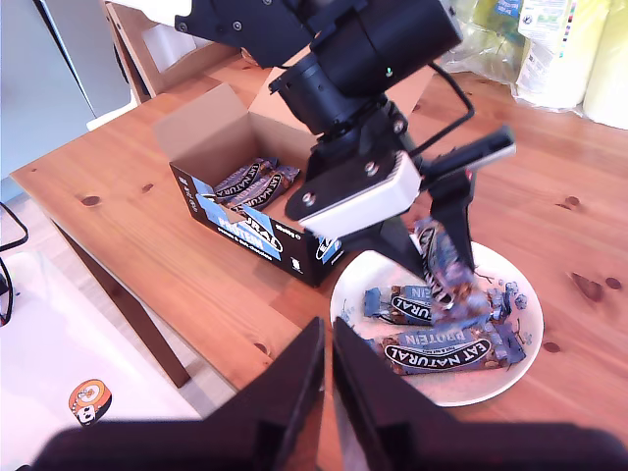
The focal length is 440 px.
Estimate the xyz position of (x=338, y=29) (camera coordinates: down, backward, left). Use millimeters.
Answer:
(-119, -255, -10)

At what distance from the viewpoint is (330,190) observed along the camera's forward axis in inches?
9.90

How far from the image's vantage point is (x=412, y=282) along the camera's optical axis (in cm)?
47.7

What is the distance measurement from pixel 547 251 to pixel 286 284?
0.969 feet

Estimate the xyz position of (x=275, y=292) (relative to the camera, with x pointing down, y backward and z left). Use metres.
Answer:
(0.062, -0.502, 0.051)

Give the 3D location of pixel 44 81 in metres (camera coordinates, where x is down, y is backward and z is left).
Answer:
(-0.618, -1.763, 1.093)

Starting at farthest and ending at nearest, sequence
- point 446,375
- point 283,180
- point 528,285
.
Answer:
point 283,180
point 528,285
point 446,375

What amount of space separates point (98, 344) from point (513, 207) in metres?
0.501

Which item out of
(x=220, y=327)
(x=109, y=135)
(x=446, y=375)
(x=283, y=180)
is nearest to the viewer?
(x=446, y=375)

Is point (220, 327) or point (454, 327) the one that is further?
point (220, 327)

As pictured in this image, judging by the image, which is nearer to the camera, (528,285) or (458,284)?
(458,284)

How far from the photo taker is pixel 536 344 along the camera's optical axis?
1.245 feet

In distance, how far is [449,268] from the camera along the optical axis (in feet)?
1.112

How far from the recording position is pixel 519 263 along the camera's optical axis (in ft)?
1.613

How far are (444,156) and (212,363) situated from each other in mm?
302

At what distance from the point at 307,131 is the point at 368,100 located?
11.45 inches

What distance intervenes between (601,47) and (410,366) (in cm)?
53.2

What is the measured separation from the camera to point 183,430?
5.6cm

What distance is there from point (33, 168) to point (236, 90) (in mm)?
381

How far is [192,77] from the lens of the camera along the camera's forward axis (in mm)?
941

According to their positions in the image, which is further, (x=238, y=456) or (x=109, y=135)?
(x=109, y=135)

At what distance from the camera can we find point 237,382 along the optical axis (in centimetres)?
43.0

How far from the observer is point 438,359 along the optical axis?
0.387 metres
